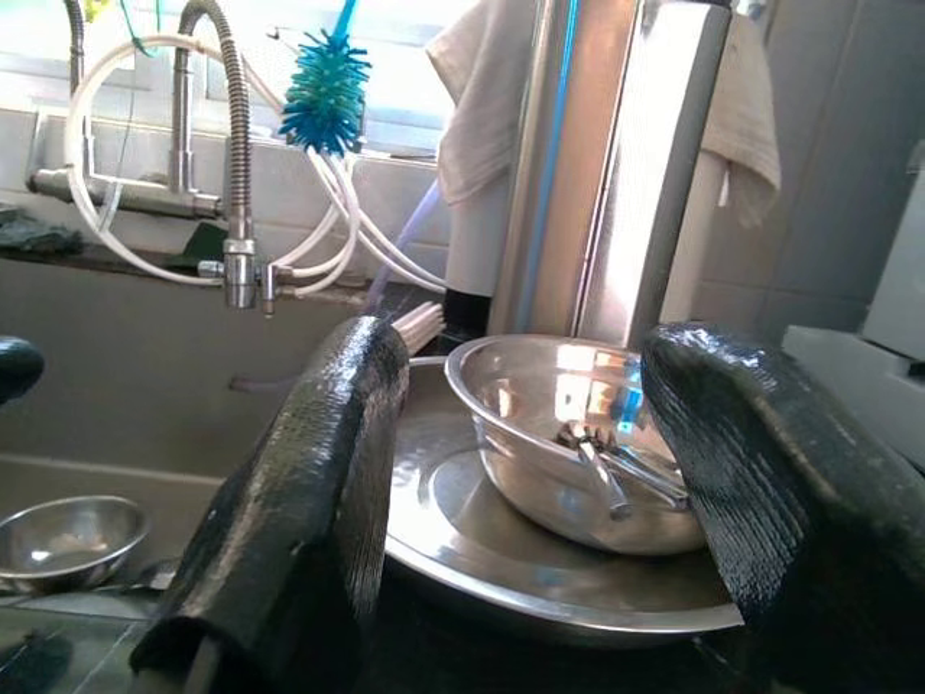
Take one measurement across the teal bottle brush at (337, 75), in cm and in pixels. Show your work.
True size ≈ 4.9 cm
Edge pixels: (299, 70), (366, 80)
Apparent size = √((366 - 299)² + (80 - 70)²) = 68 px
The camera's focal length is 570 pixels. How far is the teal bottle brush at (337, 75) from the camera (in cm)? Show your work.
Distance from the camera = focal length · true size / apparent size = 570 · 4.9 / 68 = 41.1 cm
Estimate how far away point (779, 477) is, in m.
0.061
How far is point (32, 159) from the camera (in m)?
0.534
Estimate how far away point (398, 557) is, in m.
0.158
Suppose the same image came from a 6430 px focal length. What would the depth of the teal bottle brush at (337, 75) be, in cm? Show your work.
Distance from the camera = focal length · true size / apparent size = 6430 · 4.9 / 68 = 463.3 cm
